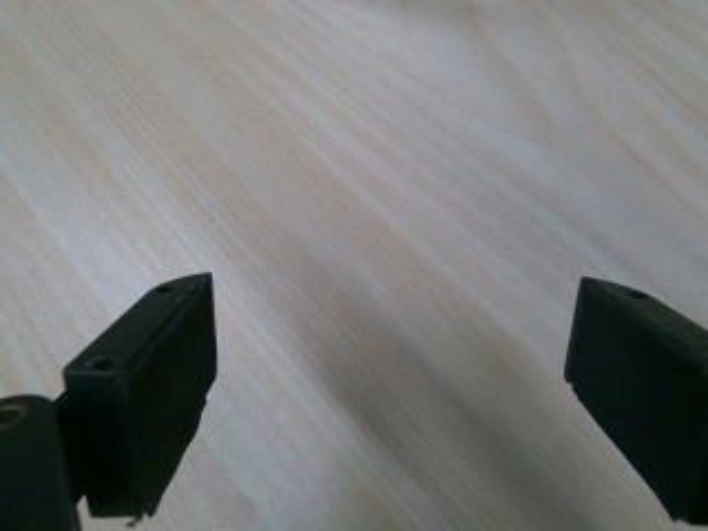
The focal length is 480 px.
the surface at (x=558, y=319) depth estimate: 0.129 metres
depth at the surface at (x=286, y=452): 0.133 metres
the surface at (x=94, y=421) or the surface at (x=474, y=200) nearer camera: the surface at (x=94, y=421)
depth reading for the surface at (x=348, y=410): 0.132 metres
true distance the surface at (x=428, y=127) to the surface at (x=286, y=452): 0.102 metres
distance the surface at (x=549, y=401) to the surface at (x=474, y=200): 0.058 metres
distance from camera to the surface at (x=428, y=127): 0.143 metres
